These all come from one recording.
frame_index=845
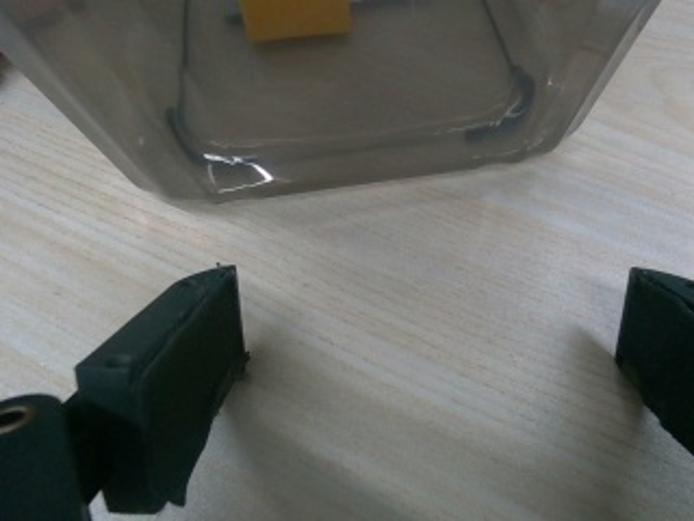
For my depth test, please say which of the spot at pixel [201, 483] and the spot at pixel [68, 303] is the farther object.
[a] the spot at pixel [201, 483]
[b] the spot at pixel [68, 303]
[b] the spot at pixel [68, 303]
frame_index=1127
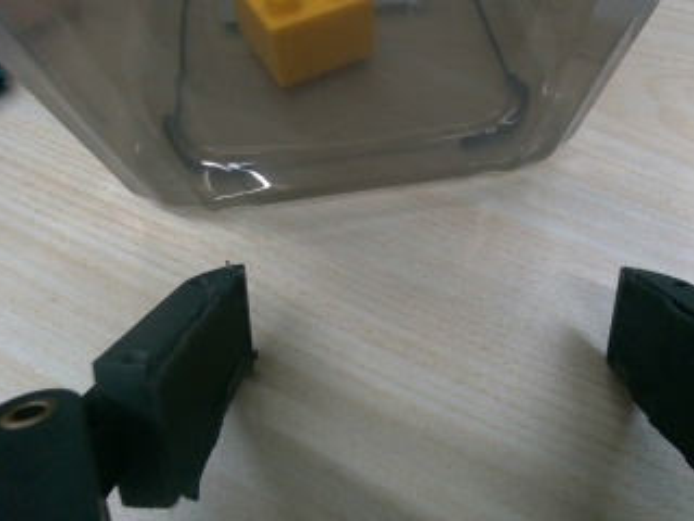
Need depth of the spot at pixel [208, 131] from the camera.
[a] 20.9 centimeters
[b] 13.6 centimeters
[b] 13.6 centimeters
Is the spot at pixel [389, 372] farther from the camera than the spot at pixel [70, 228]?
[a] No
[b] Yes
[a] No
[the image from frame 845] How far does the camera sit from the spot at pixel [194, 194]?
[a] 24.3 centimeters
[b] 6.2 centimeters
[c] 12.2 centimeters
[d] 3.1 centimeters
[c] 12.2 centimeters
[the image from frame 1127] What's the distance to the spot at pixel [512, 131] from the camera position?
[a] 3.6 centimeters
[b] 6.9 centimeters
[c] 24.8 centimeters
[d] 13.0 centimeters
[d] 13.0 centimeters
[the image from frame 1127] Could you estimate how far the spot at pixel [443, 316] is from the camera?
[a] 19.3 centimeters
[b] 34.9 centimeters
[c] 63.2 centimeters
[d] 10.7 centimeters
[d] 10.7 centimeters
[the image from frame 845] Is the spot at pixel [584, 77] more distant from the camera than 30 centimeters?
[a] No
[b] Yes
[a] No
